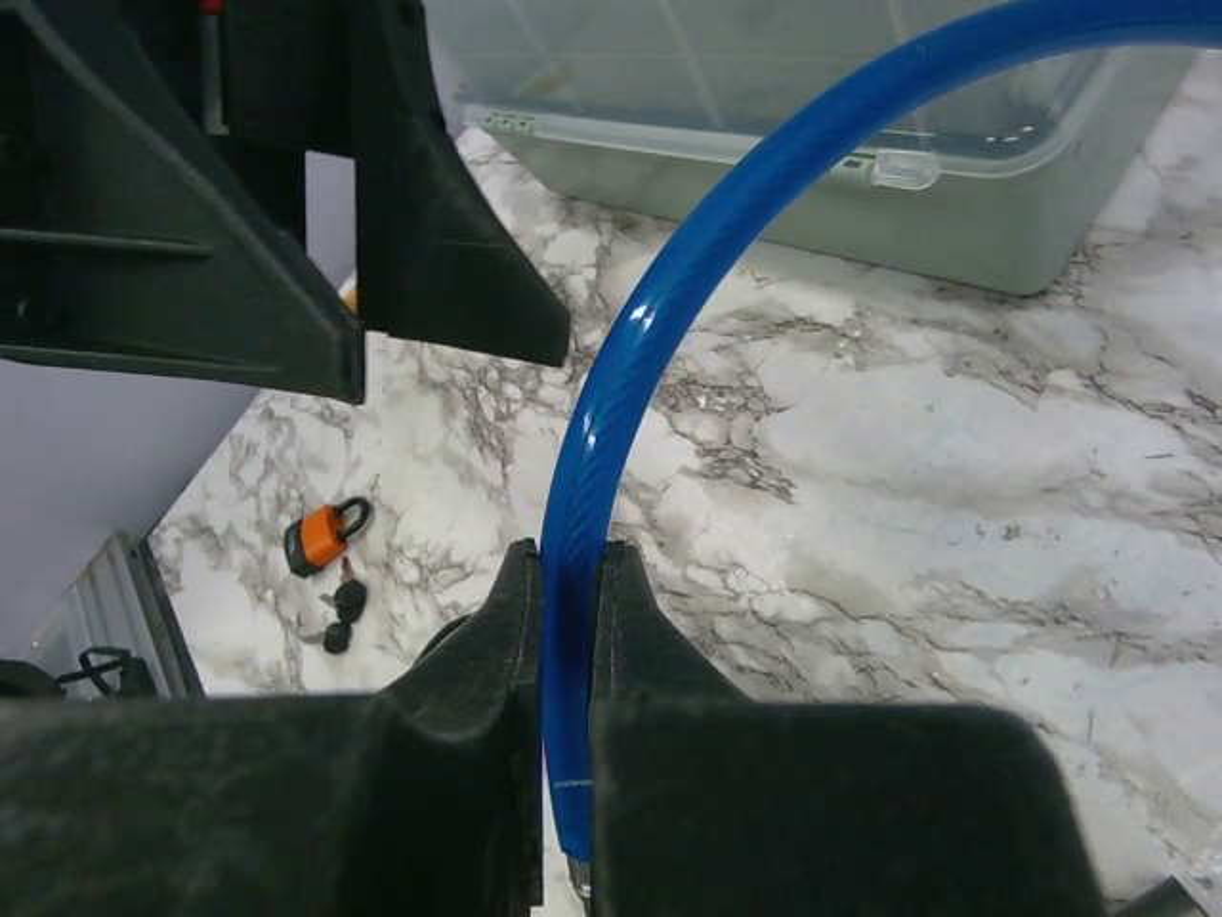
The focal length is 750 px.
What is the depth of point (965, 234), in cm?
33.9
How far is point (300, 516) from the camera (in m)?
0.620
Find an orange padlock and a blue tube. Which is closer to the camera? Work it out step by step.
Orange padlock: at (316, 539), depth ~ 55.9 cm
Blue tube: at (1016, 33), depth ~ 10.9 cm
Depths: 10.9 < 55.9
Answer: blue tube
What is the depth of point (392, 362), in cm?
64.3
